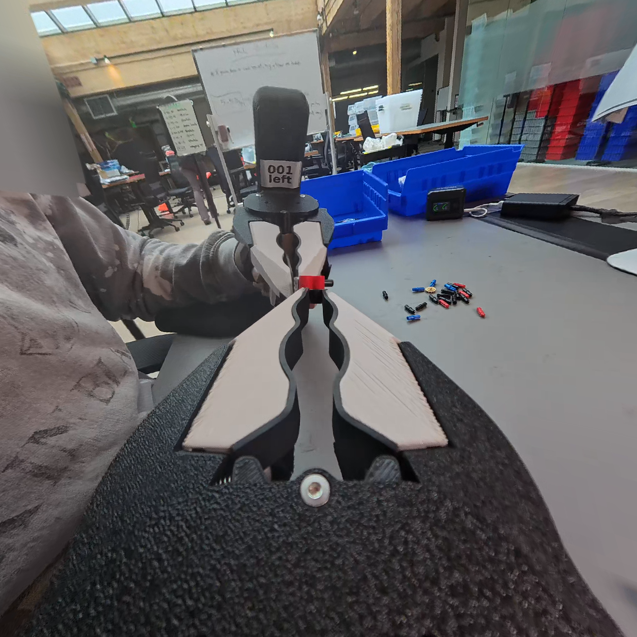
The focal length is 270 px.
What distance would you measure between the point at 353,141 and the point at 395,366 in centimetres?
588.3

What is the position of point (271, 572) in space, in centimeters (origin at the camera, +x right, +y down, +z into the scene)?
(-0.7, 4.0, 4.2)

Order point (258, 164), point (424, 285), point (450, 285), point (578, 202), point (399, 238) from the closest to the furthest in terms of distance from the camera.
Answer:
point (258, 164) < point (450, 285) < point (424, 285) < point (399, 238) < point (578, 202)

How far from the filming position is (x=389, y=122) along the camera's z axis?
392.2 cm

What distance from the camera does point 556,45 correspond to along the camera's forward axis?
134.96 inches

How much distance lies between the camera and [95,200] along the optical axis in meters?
2.70

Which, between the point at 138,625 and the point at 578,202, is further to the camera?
the point at 578,202

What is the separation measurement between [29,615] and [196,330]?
0.26 meters

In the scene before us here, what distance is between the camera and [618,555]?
13.2 cm

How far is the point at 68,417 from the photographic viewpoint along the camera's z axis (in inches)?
7.41

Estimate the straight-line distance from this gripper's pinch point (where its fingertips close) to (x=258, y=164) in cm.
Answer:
17.2

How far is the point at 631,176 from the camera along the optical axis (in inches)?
110.02

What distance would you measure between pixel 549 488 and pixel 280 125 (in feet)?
1.04

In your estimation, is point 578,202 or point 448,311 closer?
point 448,311

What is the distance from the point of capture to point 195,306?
0.39 metres

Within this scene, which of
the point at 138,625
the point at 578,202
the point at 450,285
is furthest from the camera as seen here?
the point at 578,202

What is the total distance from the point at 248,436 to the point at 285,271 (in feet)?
0.45

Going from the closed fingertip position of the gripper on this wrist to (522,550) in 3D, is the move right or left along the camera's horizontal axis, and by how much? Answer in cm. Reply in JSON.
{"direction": "right", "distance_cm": 3.6}

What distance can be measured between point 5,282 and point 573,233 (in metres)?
0.68

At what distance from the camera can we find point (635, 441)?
0.17 meters

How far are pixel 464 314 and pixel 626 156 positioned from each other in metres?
4.93

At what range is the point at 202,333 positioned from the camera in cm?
35.9

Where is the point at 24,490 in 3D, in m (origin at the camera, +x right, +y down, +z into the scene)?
(-0.167, 0.098, 0.152)

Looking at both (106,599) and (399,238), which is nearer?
(106,599)

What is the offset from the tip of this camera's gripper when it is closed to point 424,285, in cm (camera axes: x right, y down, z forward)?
(14.8, -3.1, 22.0)

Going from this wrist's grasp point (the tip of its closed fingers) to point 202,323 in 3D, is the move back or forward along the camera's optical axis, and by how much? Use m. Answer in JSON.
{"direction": "forward", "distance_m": 0.207}

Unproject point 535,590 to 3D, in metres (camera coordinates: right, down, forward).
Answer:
(0.033, 0.041, 0.040)
